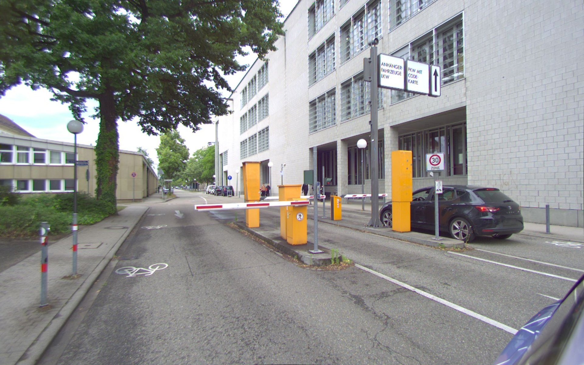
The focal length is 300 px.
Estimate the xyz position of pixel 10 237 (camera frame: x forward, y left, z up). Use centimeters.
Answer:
(772, 710, -145)

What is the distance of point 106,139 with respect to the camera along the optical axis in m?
14.8

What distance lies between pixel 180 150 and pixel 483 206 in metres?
45.8

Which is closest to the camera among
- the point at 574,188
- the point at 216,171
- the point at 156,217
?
the point at 574,188

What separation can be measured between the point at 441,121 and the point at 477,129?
4449 mm

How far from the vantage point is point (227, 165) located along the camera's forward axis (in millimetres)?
63595

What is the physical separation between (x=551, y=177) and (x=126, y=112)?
22386 mm

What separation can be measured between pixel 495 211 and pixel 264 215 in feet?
30.6

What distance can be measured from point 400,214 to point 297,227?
339cm

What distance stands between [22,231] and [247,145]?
1593 inches

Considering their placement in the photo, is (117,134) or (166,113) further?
(166,113)

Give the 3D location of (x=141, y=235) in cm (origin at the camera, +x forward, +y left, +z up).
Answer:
(943, 457, -171)

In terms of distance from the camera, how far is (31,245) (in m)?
7.24

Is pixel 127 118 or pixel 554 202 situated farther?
pixel 127 118

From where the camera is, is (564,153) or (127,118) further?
(127,118)

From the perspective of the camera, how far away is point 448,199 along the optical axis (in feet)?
26.7

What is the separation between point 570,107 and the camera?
9.96 m

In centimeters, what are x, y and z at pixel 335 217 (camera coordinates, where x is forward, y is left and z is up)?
(1149, -179, -141)

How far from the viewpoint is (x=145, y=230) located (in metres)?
10.6

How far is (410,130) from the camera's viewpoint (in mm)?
19510

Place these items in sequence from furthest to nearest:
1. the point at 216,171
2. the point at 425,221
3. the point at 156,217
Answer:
1. the point at 216,171
2. the point at 156,217
3. the point at 425,221

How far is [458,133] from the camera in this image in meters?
20.0

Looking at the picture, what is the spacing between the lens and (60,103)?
17.5 m
